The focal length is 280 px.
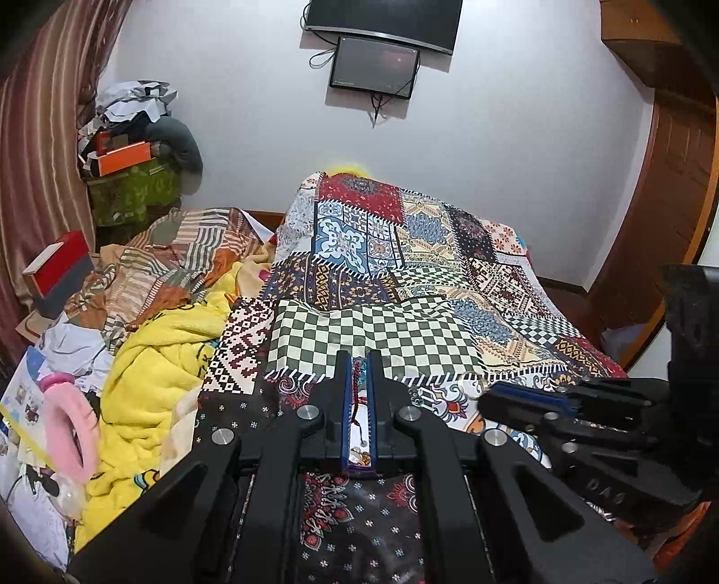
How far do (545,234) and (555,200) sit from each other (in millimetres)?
260

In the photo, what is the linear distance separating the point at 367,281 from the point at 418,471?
49.6 centimetres

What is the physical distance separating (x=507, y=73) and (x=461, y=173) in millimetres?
695

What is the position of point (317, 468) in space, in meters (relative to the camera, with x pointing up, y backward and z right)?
(-0.052, -0.067, -0.013)

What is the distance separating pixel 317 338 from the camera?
31.2cm

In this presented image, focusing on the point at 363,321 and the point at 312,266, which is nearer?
the point at 363,321

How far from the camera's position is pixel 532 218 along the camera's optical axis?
5.019 feet

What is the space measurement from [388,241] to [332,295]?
0.246 metres

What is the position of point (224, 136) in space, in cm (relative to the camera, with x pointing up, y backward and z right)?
(83.6, -121.0, -74.3)

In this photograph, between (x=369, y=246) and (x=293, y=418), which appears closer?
(x=293, y=418)

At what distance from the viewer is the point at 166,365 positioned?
0.956ft

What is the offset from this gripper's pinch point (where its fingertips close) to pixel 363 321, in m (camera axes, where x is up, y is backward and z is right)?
(-0.006, -0.224, 0.004)

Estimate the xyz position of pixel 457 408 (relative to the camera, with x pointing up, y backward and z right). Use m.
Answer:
(-0.130, -0.270, 0.106)

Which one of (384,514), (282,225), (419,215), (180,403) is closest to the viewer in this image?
(384,514)

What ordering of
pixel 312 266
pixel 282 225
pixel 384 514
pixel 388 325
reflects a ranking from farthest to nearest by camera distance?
pixel 282 225 > pixel 312 266 > pixel 388 325 > pixel 384 514

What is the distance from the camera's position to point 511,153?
1286 millimetres

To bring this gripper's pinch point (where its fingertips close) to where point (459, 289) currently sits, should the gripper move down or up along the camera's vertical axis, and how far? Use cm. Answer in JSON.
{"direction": "up", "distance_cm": 3.6}

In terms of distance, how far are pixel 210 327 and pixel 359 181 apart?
583mm

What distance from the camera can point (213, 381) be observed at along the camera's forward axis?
10.08 inches

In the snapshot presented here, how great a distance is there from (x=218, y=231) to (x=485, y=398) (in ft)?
3.050

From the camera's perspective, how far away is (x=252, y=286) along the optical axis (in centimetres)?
49.2

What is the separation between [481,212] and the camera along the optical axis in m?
1.526

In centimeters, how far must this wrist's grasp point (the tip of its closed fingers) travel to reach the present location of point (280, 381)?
16.1

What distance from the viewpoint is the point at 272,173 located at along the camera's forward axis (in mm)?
1371

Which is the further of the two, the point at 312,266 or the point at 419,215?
the point at 419,215

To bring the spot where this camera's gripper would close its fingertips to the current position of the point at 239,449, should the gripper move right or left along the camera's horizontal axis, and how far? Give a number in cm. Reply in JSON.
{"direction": "left", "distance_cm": 3.4}

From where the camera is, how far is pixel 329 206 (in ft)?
2.065
